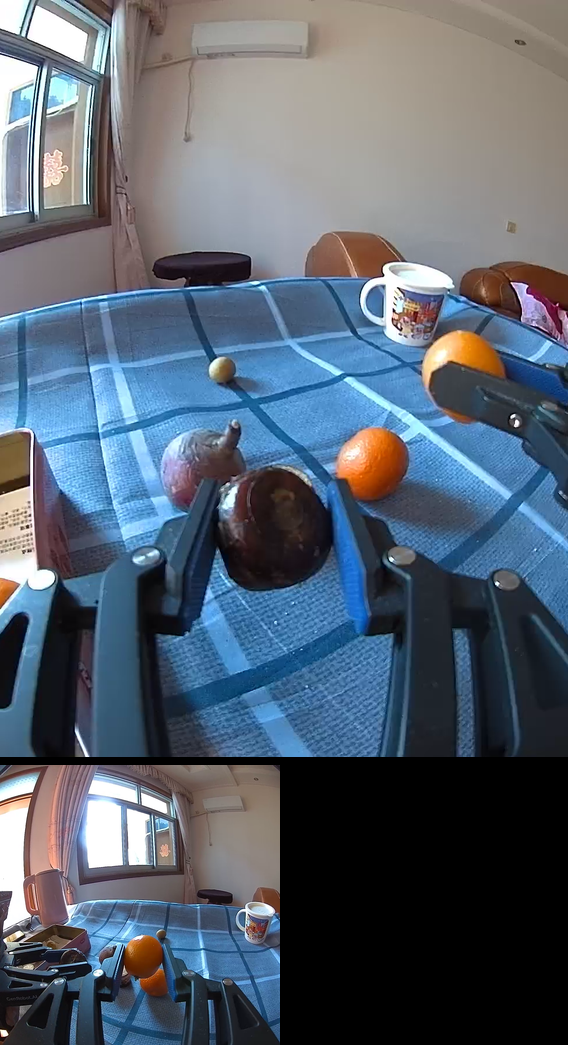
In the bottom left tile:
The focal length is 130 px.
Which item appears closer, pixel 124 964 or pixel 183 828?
pixel 124 964

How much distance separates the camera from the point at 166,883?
2.067m

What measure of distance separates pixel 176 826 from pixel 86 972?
2574 mm

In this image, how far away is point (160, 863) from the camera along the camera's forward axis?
2083 mm

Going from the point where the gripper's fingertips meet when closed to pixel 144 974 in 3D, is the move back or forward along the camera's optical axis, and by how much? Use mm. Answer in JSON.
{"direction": "back", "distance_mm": 29}

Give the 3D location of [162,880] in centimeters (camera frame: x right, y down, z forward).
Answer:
(35.2, -38.2, 199.8)

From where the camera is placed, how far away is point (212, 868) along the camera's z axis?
84.78 inches

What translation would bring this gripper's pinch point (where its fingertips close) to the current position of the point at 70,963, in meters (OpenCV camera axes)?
(-0.092, 0.028, 0.014)

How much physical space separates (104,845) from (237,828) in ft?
7.253

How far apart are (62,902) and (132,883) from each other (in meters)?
1.203

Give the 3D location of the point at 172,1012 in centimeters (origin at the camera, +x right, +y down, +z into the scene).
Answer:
(4.5, 14.7, 13.2)

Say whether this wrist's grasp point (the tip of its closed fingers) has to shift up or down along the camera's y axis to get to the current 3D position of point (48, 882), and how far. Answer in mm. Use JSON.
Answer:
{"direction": "up", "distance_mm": 139}

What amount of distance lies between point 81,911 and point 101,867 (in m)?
0.967

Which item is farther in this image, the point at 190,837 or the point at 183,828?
the point at 190,837

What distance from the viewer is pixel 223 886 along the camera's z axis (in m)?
2.071

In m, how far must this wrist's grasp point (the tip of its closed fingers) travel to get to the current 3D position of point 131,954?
0.027

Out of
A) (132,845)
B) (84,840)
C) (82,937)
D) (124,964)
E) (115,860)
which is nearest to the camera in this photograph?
(124,964)

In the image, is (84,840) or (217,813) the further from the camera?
(217,813)

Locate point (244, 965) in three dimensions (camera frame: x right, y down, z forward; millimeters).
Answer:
(224, 124, 193)

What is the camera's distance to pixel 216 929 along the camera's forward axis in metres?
0.353

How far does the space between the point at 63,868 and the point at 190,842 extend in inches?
84.74

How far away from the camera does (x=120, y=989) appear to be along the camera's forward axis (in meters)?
0.185

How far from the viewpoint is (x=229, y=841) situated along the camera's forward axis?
1762 mm

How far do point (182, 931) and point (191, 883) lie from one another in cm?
214.8

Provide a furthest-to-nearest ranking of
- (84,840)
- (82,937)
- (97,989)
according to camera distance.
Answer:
(84,840) → (82,937) → (97,989)

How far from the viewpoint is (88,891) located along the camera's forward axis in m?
1.271

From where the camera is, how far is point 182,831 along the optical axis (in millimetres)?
2015
